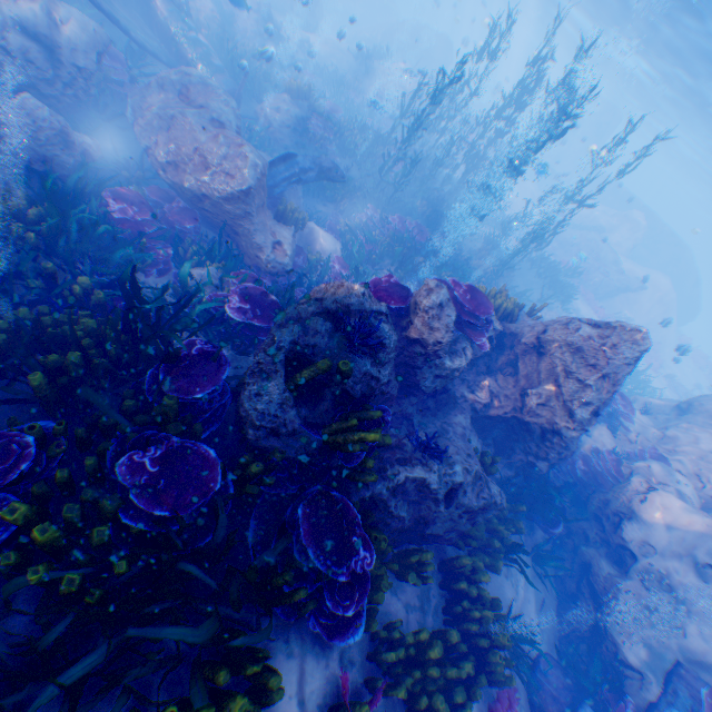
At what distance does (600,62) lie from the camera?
37000 mm

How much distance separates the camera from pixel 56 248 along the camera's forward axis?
20.7 feet

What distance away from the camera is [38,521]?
9.92 feet

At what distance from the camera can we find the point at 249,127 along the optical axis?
13.8m

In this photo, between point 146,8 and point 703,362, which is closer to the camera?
point 146,8

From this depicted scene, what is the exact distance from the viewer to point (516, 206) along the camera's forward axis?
30.6 m

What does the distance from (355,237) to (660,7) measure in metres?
22.2

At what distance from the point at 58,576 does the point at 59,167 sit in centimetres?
829

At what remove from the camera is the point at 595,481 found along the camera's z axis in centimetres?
1037

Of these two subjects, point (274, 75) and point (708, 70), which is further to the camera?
point (708, 70)

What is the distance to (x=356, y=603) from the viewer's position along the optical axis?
383 centimetres

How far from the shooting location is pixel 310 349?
4.48 metres

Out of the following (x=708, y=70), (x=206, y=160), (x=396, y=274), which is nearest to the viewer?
(x=206, y=160)

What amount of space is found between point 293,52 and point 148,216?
72.4 ft

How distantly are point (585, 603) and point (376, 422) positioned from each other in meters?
8.63

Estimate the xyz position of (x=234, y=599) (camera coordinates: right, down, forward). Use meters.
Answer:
(-1.09, 2.17, 3.17)

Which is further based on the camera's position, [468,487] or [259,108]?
[259,108]

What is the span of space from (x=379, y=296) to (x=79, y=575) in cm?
507

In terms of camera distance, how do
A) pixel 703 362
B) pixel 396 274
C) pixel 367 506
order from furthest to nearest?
pixel 703 362
pixel 396 274
pixel 367 506

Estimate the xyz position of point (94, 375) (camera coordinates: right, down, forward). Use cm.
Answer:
(-292, 22, 397)

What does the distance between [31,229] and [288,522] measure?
20.8ft

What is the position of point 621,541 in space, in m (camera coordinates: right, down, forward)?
(6.52, 4.55, 8.75)

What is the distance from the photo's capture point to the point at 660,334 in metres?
29.0
